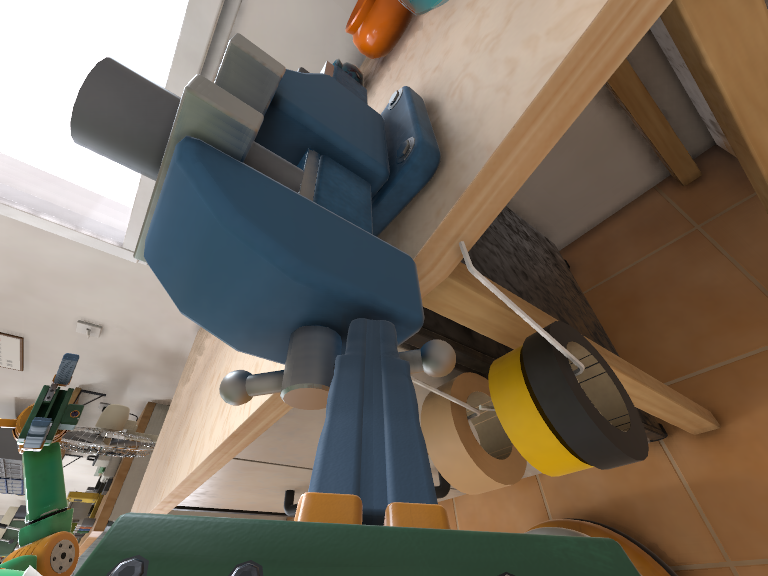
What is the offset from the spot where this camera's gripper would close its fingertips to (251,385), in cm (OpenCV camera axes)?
(-6.0, 2.6, 0.4)

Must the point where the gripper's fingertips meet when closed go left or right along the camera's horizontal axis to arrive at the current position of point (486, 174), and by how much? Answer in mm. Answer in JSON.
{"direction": "right", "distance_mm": 75}

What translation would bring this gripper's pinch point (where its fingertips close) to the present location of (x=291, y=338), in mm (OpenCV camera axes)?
(-42, 3, 11)

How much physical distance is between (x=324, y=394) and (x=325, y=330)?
32 mm

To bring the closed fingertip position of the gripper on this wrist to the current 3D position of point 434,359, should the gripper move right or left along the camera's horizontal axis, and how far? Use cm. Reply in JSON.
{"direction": "right", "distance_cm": 2.9}

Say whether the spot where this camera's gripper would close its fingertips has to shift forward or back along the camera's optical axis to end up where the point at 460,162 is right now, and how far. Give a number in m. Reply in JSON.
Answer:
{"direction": "forward", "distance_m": 0.086}

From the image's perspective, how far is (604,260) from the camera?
3.359 ft

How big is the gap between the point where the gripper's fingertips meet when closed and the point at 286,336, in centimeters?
5.0

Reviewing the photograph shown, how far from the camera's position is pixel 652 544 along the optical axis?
0.710m

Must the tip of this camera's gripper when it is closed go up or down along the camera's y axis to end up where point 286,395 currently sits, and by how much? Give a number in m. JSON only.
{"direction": "down", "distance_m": 0.027}

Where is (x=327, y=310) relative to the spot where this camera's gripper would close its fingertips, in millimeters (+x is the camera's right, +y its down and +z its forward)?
(-22, -12, 4)

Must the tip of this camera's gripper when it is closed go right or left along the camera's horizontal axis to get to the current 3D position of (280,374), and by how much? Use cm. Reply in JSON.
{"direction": "left", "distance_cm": 4.5}

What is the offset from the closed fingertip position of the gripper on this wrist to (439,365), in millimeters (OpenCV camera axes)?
(31, 12, -11)

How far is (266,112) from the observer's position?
0.766 feet

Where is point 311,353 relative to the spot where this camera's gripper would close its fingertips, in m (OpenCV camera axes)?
(-0.029, 0.009, -0.001)

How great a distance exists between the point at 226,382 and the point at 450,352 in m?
0.111

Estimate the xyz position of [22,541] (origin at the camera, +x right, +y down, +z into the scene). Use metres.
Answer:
(-0.563, 0.395, 0.534)

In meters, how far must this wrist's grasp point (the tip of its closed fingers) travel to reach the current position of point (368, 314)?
0.012

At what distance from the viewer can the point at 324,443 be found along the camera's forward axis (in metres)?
0.084

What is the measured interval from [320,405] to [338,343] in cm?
3.2
